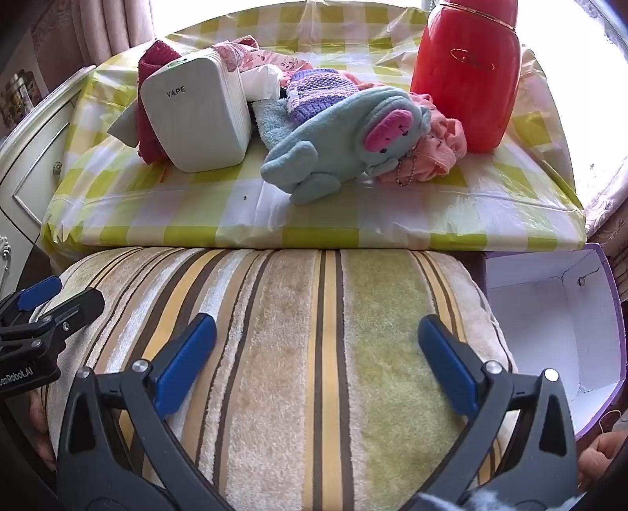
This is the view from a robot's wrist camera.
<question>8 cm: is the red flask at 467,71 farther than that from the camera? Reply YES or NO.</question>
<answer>YES</answer>
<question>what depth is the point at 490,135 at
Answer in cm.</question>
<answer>20.5 cm or so.</answer>
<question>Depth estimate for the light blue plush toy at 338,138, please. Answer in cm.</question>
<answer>I'd say 14.8 cm.</answer>
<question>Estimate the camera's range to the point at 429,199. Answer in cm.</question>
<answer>I'd estimate 19.2 cm.</answer>
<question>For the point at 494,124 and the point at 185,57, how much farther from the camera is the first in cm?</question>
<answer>I'd say 4.9 cm.</answer>
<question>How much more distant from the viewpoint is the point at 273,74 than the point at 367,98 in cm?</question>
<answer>The point at 273,74 is 7.1 cm farther back.</answer>
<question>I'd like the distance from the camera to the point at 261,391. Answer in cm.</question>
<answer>About 8.0 cm.</answer>
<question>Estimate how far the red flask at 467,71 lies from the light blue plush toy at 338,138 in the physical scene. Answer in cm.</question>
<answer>I'd say 16.6 cm.</answer>
